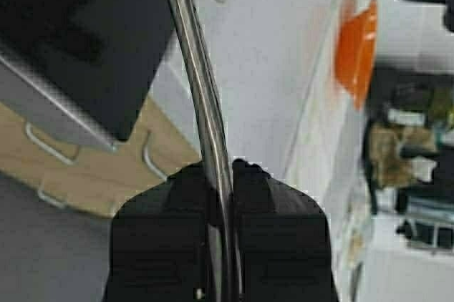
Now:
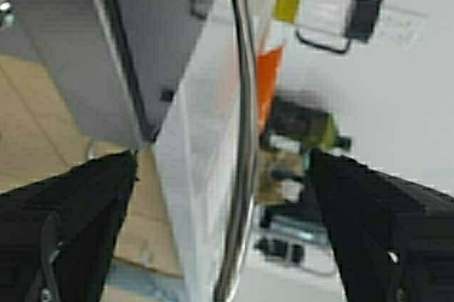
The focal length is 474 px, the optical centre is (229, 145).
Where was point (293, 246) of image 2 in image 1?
[441, 229]
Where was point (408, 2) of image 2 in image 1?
out of view
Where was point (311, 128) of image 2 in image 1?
[435, 97]
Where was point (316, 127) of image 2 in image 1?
[442, 94]
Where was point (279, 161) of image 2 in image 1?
[406, 138]
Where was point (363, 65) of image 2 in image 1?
out of view
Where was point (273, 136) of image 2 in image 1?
[392, 111]
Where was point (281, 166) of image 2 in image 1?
[409, 143]
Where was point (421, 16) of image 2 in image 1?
out of view
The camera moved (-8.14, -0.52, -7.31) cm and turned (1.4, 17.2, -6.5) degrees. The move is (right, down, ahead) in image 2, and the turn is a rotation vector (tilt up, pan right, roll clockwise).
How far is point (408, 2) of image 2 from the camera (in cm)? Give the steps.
Match in image 1: out of view, so can't triangulate
Estimated depth: about 103.5 cm
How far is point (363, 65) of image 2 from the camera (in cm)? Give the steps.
Match in image 1: out of view, so can't triangulate
Estimated depth: about 122.3 cm
